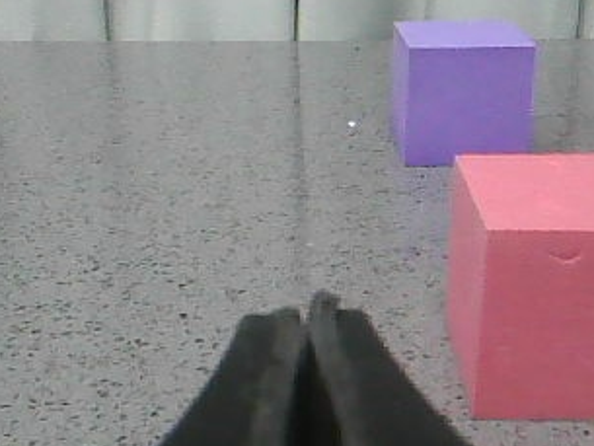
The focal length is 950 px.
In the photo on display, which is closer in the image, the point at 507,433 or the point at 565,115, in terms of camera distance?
the point at 507,433

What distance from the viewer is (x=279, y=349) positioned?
0.107 metres

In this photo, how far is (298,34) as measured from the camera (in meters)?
0.709

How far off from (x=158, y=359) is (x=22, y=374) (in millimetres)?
42

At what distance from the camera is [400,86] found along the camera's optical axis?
476mm

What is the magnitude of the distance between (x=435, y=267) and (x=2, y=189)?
20.6cm

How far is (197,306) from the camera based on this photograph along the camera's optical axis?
341mm

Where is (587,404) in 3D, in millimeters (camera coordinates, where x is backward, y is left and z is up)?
(-277, -83, -51)

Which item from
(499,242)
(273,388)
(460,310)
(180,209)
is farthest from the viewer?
(180,209)

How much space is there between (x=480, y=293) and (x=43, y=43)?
1.709ft

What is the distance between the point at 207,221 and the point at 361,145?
117mm

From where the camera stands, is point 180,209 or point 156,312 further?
point 180,209

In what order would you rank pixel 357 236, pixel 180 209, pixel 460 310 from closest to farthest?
1. pixel 460 310
2. pixel 357 236
3. pixel 180 209

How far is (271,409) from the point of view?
93mm

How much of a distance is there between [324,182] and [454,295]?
0.488ft

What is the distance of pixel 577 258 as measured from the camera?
25.8 cm

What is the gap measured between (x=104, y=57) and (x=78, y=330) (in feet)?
1.241

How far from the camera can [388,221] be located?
0.406m

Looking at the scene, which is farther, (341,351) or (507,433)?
(507,433)

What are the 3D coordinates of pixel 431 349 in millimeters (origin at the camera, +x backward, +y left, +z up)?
(-314, -44, -41)

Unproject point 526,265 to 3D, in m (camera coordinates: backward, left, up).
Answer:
(-0.260, -0.062, -0.011)

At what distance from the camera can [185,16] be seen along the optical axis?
27.86 inches

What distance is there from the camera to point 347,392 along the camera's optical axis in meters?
0.095
